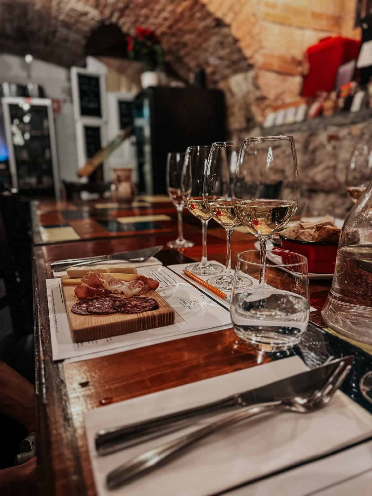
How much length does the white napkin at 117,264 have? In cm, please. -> ~18.2cm.
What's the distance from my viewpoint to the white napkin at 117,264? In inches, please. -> ~31.8in.
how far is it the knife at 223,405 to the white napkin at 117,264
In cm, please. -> ~41.4cm.
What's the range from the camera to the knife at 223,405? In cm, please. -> ~43.9cm.
